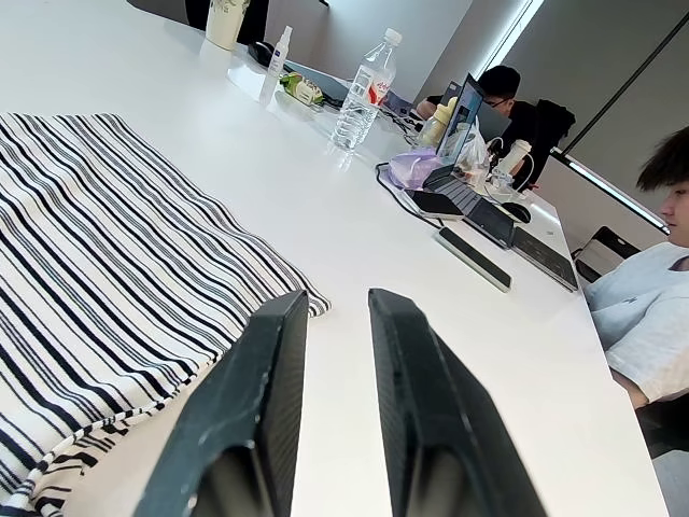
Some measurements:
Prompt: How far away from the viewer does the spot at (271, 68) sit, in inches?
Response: 31.2 in

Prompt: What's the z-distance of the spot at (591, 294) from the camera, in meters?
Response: 0.788 m

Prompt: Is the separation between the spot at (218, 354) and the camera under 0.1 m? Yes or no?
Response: No

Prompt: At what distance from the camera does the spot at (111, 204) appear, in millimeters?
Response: 264 mm

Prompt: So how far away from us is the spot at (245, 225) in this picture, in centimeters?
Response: 33.2 cm

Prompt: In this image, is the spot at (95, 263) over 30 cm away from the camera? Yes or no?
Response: No

